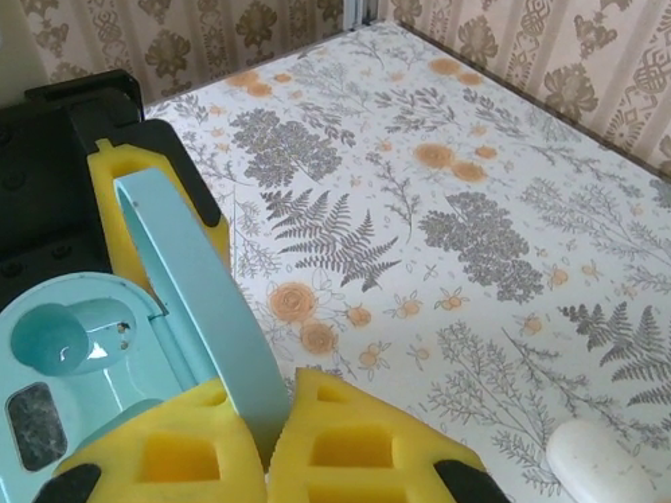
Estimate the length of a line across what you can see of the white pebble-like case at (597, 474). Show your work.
Real size ≈ 4.4 cm
Endpoints: (570, 496), (626, 452)
Size in pixels = √((626 − 570)² + (496 − 452)²) = 71 px
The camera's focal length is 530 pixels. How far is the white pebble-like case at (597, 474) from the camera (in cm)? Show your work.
Distance from the camera = focal length × real size / size in pixels = 530 × 4.4 / 71 = 32.8 cm
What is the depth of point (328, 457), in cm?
7.2
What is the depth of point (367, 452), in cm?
7.2
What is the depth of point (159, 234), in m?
0.080
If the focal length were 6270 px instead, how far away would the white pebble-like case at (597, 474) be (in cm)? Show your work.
Distance from the camera = focal length × real size / size in pixels = 6270 × 4.4 / 71 = 388.6 cm
